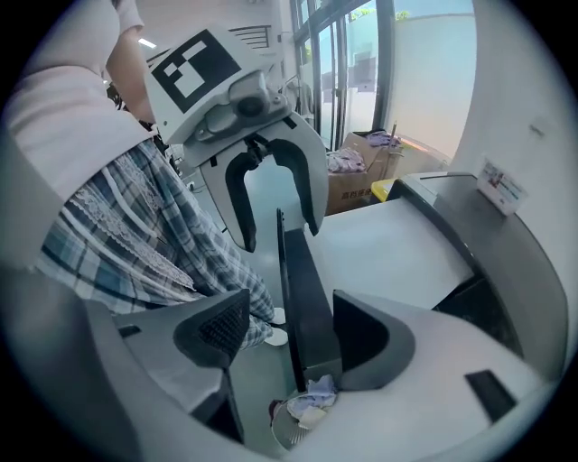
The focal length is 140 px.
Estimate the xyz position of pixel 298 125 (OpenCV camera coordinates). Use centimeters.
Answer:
(0.7, -10.0, 11.7)

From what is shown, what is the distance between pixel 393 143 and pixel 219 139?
4.214 feet

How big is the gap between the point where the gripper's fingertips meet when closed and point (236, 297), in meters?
0.056

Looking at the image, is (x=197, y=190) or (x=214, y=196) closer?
(x=214, y=196)

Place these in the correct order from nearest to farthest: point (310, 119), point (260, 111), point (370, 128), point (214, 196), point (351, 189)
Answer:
point (260, 111) < point (214, 196) < point (351, 189) < point (370, 128) < point (310, 119)

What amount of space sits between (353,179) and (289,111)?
105.8 centimetres

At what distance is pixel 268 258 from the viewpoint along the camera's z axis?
1.128 metres

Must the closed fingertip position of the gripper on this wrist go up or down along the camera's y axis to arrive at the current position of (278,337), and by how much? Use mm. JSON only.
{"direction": "down", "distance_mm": 633}

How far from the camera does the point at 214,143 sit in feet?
0.377

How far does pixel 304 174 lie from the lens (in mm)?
128

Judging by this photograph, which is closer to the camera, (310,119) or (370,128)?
(370,128)

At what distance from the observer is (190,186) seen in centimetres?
225.5

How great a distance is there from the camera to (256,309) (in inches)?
22.77

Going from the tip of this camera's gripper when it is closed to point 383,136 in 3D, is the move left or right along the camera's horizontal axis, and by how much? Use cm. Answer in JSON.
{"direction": "right", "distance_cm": 75.9}

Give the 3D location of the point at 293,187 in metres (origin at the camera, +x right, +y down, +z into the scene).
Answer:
(0.021, -0.504, 1.694)

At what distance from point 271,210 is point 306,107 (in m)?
2.490

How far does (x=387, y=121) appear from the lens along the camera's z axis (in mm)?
1102

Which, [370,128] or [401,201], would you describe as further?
[370,128]

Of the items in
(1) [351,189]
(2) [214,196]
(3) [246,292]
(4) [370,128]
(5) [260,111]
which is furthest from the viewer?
(4) [370,128]

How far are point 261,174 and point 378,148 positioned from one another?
1.659 meters

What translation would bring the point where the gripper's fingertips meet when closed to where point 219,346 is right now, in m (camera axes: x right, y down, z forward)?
(-0.024, -0.001, -0.063)

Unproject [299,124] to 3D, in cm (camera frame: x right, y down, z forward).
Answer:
(0.8, -10.1, 11.7)

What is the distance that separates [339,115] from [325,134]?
2.062 ft

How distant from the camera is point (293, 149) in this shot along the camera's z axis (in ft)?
0.407

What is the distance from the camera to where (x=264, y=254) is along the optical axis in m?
1.162

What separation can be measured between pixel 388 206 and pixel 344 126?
2.367 metres

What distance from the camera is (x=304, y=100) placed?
217.3 cm
